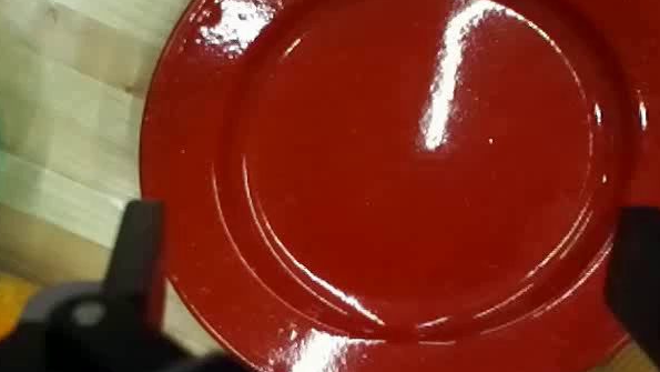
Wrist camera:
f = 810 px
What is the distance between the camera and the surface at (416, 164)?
391 mm
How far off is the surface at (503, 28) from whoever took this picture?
371 mm
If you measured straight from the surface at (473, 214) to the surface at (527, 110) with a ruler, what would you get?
56 mm
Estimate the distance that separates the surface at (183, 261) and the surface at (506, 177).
158 mm
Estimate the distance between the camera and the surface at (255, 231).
394 mm
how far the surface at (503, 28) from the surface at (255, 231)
148 mm
